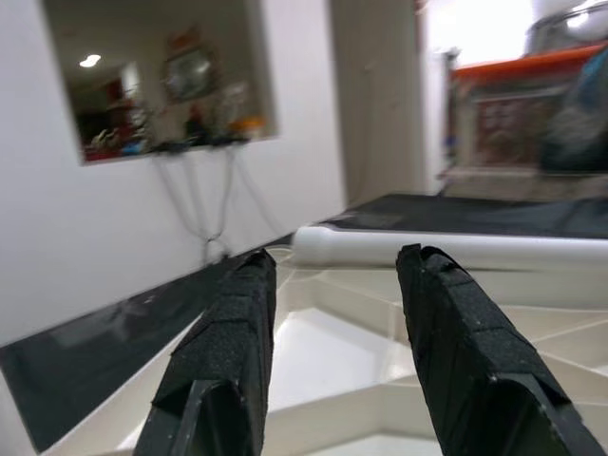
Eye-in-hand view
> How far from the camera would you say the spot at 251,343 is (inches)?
About 2.6 in
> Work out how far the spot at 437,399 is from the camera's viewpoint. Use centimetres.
About 7.4 cm
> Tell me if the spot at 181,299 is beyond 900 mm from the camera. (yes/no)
No
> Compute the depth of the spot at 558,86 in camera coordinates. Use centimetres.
About 90.6 cm
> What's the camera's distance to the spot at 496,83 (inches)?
About 38.7 in
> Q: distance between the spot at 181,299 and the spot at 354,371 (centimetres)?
About 25.6 cm
